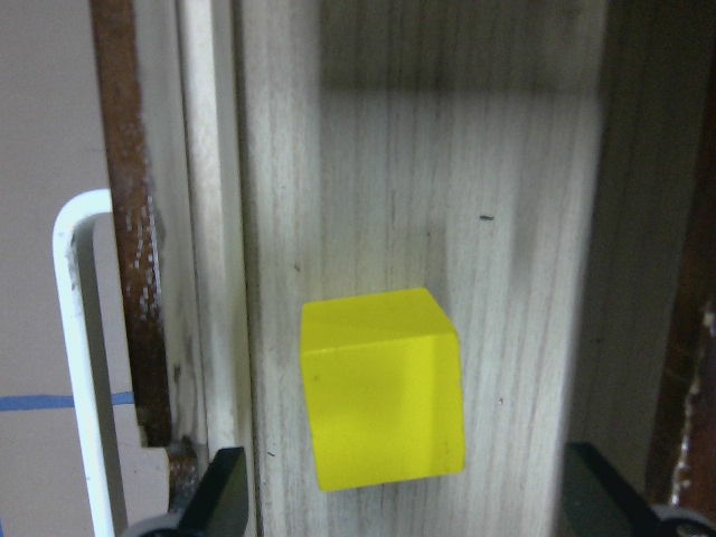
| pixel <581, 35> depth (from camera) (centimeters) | 18.5 |
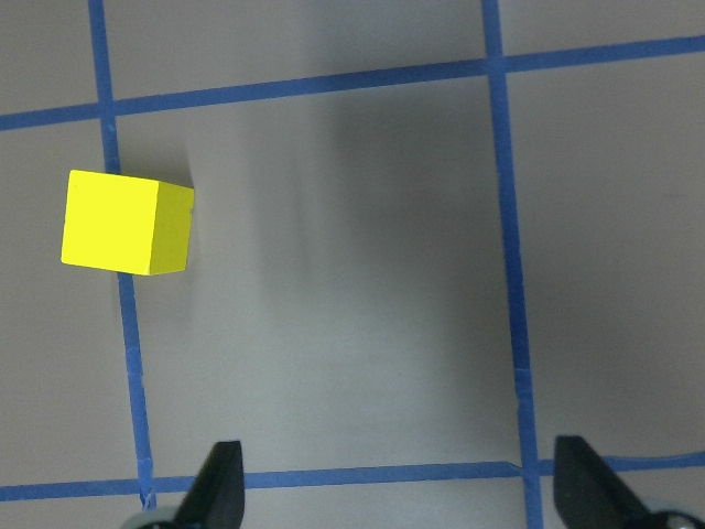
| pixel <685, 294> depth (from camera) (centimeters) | 29.7 |
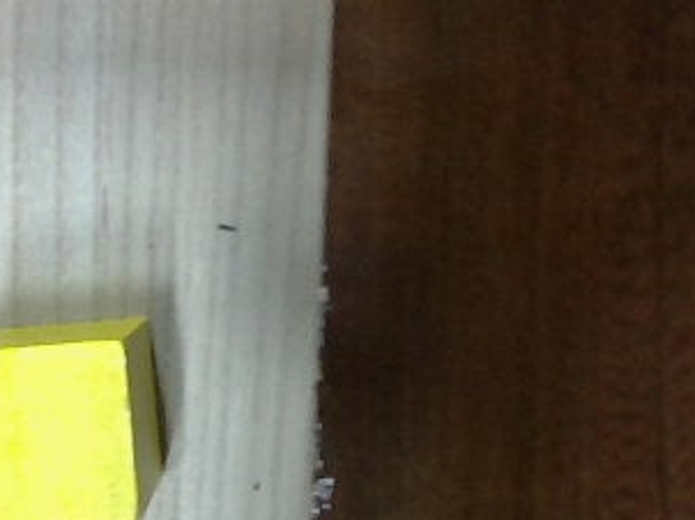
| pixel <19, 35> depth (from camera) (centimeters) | 31.1 |
